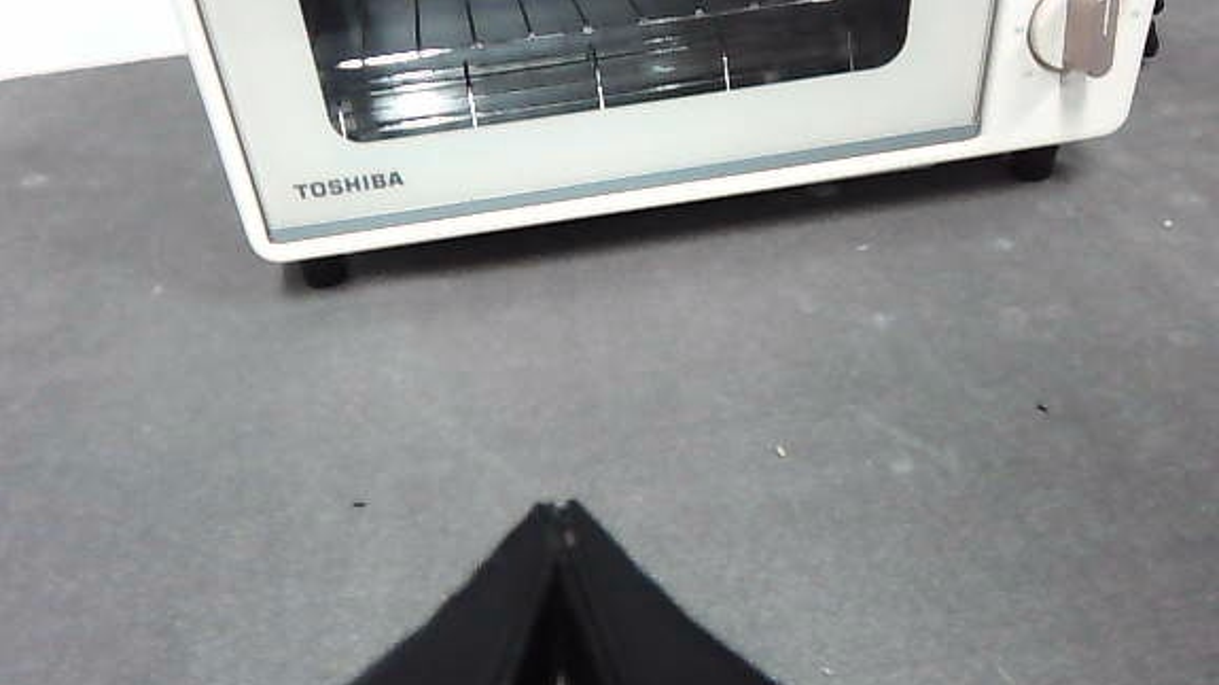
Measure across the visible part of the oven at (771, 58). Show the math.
True span: about 36.2 cm
Edge pixels: (189, 58), (1141, 58)
Span in the image = 1141 - 189 = 952 px
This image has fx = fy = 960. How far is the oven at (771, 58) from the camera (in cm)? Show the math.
Distance from the camera = focal length * true span / span in the image = 960 * 36.2 / 952 = 36.5 cm
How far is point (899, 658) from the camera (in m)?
0.238
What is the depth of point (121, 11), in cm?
71.5
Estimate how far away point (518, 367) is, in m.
0.352
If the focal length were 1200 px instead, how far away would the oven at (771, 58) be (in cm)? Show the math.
Distance from the camera = focal length * true span / span in the image = 1200 * 36.2 / 952 = 45.6 cm
